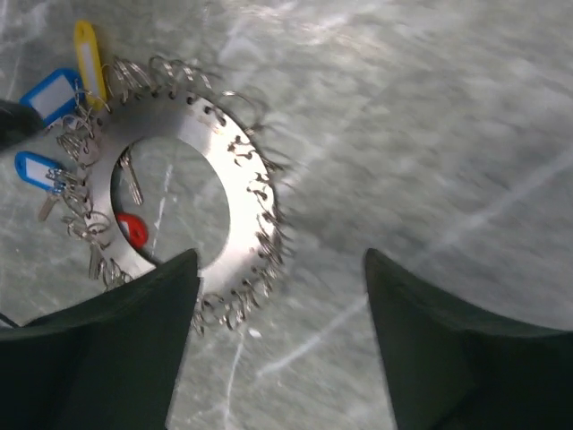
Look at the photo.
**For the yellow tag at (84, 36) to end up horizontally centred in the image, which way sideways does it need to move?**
right

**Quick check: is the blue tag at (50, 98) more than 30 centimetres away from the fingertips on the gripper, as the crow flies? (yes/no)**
no

